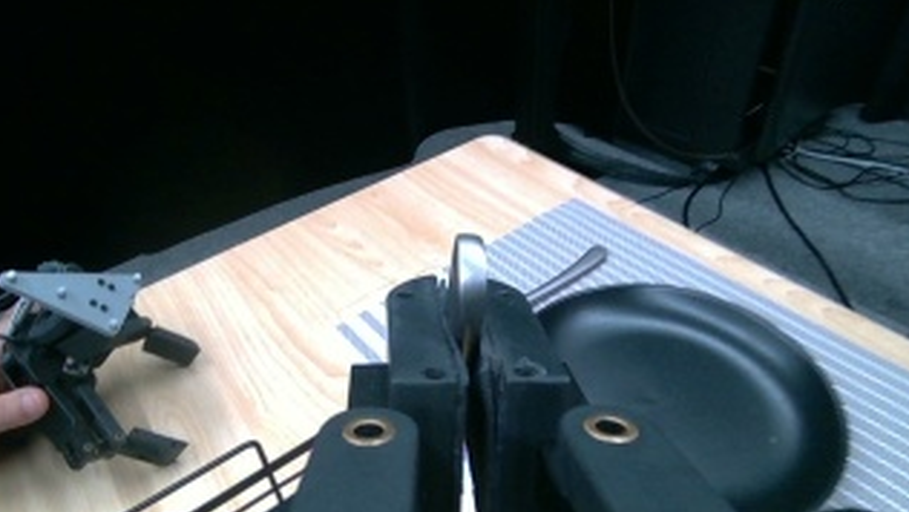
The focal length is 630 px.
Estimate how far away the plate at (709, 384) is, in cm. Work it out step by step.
Real size ≈ 19.7 cm
Edges: (590, 291), (839, 482)
Size in pixels = √((839 − 590)² + (482 − 291)²) = 314 px
Depth = focal length × real size / size in pixels = 630 × 19.7 / 314 = 39.5 cm
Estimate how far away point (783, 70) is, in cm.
144.6
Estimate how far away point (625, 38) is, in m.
1.610
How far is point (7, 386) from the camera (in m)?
0.410
